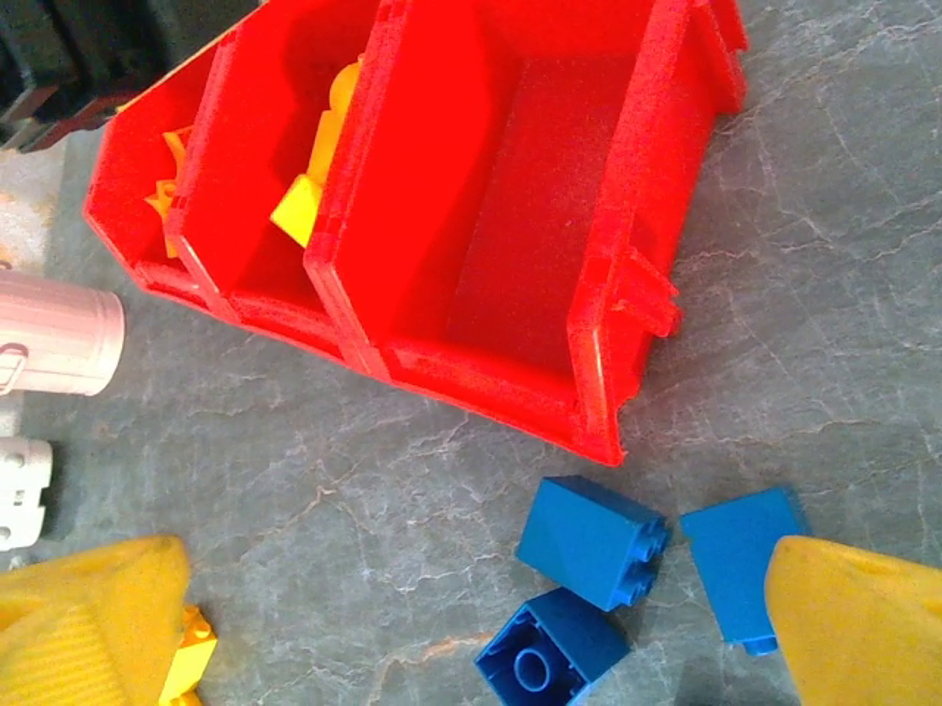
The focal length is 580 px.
1. Going sideways from the right border of the picture to the blue brick seen at (733, 536), would the path cross the blue lego seen at (590, 537)'s horizontal position?
A) no
B) yes
A
2. Seen from the reverse side of a transparent slide of this photo, which side of the blue brick seen at (733, 536) is the blue lego seen at (590, 537) on: right or left?
A) left
B) right
B
